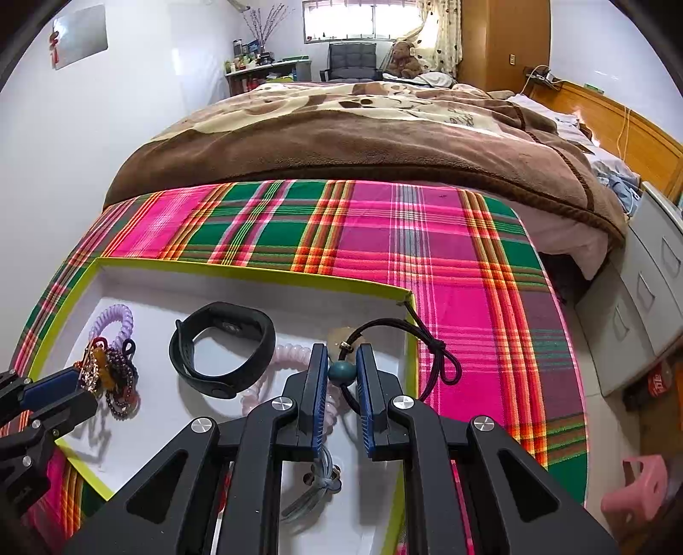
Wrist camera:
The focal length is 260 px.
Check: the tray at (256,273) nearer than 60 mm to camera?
No.
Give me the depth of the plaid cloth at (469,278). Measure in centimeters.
17.5 cm, roughly.
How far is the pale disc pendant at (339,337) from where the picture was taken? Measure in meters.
That's 0.135 m.
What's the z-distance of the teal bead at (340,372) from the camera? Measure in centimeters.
I'd say 11.0 cm.
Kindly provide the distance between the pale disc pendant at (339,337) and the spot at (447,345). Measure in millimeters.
64 mm
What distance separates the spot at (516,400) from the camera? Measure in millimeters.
Close to 115 mm.
